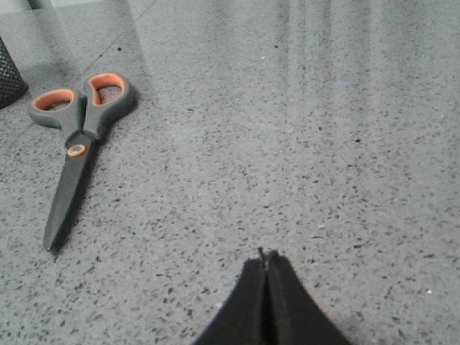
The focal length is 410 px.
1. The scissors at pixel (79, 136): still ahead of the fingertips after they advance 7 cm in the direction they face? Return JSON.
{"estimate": true}
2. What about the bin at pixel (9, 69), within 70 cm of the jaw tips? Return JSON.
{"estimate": true}
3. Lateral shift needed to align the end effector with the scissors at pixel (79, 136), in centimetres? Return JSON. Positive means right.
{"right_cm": -12.4}
